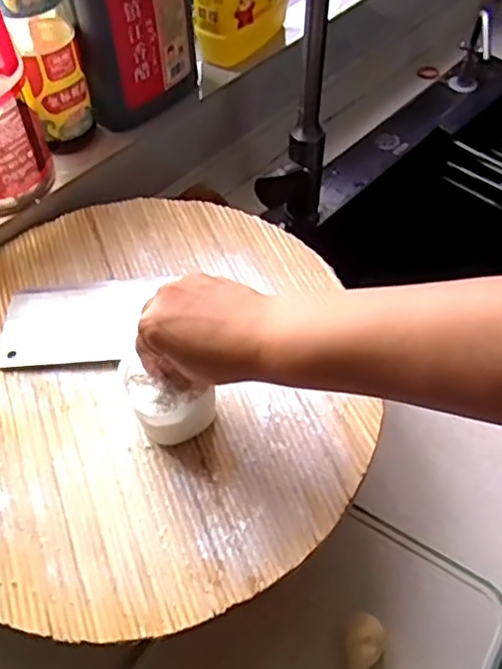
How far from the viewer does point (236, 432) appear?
0.513m

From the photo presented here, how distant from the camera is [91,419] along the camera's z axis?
522 mm

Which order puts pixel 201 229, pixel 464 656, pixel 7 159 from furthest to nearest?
pixel 201 229 > pixel 7 159 > pixel 464 656

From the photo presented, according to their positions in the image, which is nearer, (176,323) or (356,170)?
(176,323)

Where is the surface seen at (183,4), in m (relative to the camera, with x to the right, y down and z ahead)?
(-0.077, -0.367, 0.703)

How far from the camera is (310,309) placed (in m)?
0.388

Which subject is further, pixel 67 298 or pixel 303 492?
pixel 67 298

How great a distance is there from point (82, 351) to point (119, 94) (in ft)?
1.086

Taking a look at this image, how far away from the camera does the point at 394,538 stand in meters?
0.582

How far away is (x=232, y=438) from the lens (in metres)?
0.511

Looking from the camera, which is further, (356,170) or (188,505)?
(356,170)

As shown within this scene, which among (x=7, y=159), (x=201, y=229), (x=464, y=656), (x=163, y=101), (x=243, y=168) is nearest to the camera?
(x=464, y=656)

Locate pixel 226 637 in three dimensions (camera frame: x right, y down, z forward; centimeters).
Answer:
(-2.2, 26.0, 52.2)

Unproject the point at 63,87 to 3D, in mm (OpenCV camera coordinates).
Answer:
(-198, -256, 651)

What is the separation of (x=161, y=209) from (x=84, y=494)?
336 mm

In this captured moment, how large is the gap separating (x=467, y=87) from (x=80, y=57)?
718 mm

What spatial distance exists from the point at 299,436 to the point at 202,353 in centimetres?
15.4

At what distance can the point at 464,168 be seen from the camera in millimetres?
1052

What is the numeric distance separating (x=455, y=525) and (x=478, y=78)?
2.719ft

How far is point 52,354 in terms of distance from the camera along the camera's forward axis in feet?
1.841

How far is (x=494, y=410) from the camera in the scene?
34.7cm

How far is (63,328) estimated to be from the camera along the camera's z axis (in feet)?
1.904

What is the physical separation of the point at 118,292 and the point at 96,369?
0.312 feet
